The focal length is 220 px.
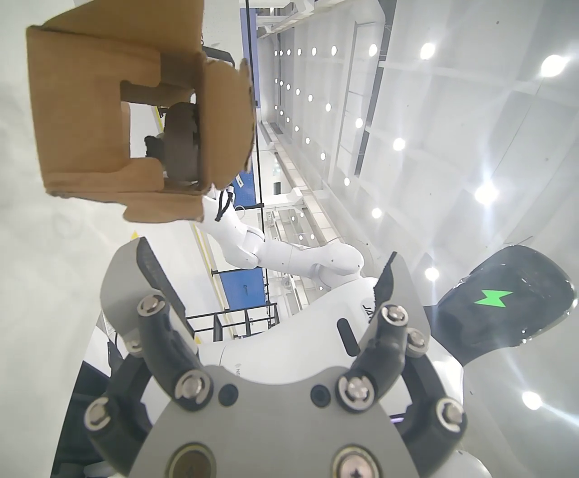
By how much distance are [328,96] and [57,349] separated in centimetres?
685.5

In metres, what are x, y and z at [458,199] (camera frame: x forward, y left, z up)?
(3.547, -3.103, 0.736)

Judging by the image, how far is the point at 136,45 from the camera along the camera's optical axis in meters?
0.090

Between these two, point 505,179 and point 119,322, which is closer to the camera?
point 119,322

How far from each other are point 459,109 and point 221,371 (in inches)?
187.81

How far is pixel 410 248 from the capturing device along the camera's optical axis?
4400 millimetres

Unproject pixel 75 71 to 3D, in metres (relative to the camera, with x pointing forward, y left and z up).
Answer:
(0.087, 0.090, 0.077)

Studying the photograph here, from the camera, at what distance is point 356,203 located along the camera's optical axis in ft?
18.287

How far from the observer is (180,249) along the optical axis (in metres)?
2.681

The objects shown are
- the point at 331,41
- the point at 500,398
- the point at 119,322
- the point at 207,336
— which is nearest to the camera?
the point at 119,322

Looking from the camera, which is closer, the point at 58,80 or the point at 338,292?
the point at 58,80

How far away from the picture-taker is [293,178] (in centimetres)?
705.6

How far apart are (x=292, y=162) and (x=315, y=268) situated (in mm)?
7409

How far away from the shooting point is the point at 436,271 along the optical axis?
3.994 metres

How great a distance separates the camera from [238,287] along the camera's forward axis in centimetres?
393.9

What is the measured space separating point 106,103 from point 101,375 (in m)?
0.870

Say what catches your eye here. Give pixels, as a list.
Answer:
- carton (113,118)

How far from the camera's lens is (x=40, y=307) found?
266 mm
